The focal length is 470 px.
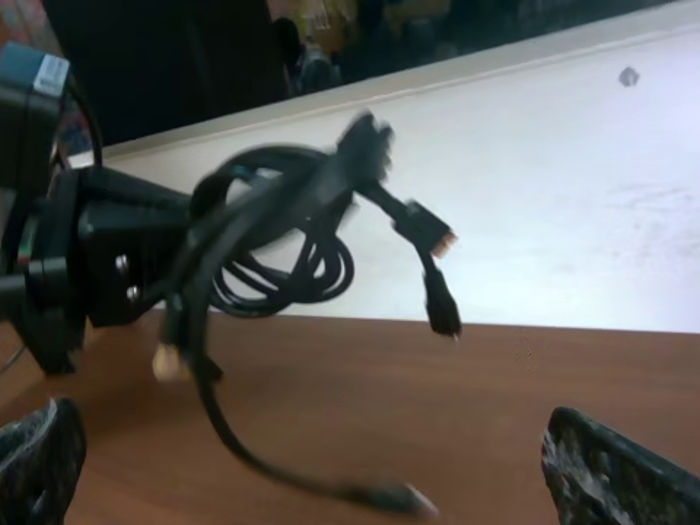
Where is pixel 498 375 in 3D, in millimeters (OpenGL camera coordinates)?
(197, -151, -648)

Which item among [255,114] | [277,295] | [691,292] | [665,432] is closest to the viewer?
[277,295]

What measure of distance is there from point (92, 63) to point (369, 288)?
0.822 meters

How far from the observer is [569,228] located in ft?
2.086

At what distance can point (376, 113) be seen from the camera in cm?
67.5

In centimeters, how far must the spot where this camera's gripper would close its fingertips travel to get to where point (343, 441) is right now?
54.4

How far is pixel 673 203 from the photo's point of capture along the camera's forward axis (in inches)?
22.53

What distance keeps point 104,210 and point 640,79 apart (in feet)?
1.846

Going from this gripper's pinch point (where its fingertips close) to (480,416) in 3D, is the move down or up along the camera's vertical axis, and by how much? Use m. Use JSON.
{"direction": "down", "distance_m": 0.153}

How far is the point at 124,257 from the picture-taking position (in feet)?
0.677

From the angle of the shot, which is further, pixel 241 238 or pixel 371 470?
pixel 371 470

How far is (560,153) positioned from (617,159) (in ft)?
0.202

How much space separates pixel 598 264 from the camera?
2.104 feet

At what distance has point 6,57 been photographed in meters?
0.156

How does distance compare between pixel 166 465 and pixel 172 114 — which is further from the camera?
pixel 172 114

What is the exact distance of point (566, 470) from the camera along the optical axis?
9.0cm

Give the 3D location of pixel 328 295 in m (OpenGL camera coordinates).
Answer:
(-0.012, -0.018, -0.263)

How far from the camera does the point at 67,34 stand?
1.012m

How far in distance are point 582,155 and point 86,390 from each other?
2.987ft

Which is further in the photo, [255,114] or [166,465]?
[255,114]

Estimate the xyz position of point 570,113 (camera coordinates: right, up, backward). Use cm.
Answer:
(26.0, 17.7, -57.4)

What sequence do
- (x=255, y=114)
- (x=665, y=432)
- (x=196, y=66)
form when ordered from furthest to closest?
1. (x=196, y=66)
2. (x=255, y=114)
3. (x=665, y=432)

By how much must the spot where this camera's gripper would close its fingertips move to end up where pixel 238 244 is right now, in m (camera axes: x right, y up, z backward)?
(-0.033, 0.041, -0.069)

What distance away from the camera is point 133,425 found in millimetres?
734

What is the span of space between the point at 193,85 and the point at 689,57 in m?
0.825

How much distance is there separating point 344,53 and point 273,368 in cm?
53.0

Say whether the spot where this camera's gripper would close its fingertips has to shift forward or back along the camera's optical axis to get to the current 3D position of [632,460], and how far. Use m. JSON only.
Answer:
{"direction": "back", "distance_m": 0.021}
